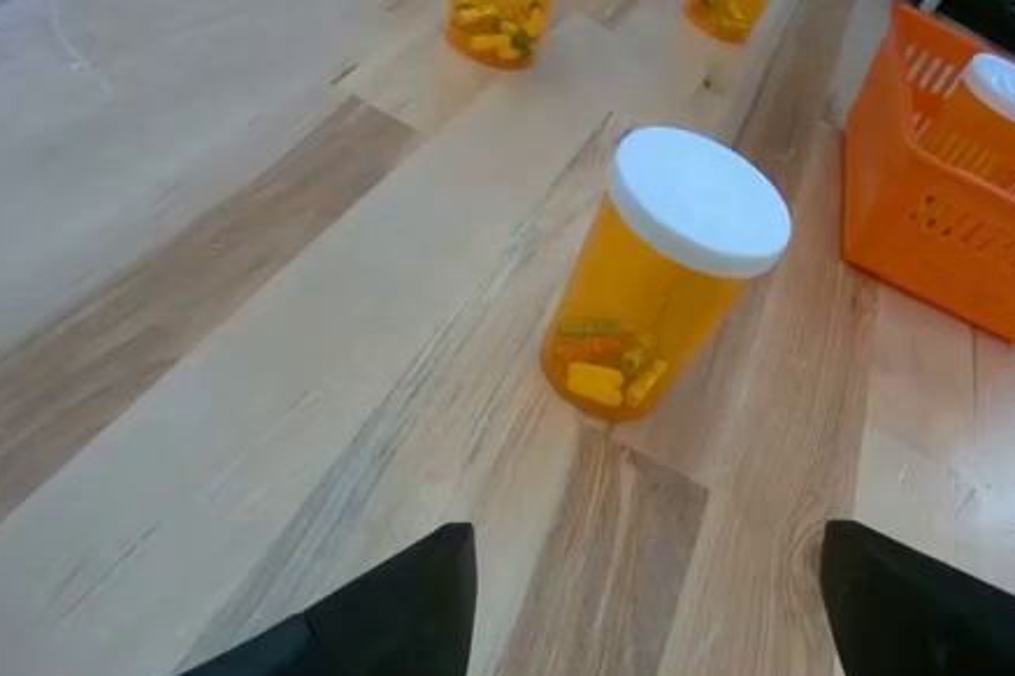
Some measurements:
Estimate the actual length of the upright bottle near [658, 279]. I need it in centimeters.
7.7 cm.
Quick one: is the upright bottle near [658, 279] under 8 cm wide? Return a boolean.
True
